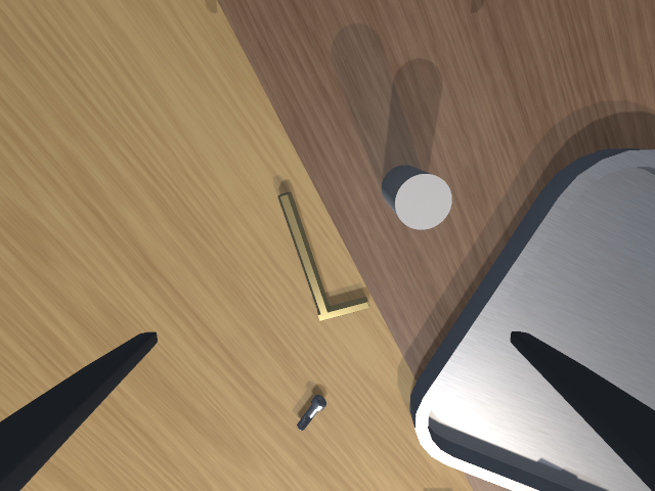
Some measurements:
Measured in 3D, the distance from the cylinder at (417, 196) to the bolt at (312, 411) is 6.1 inches.
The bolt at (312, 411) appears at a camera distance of 8.7 inches.
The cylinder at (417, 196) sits 5.6 inches from the camera.
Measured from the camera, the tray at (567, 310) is 7.9 inches away.
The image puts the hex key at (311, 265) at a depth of 7.6 inches.
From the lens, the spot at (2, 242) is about 7.8 inches away.
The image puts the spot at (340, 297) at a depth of 8.1 inches.
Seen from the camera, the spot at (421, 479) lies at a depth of 9.7 inches.
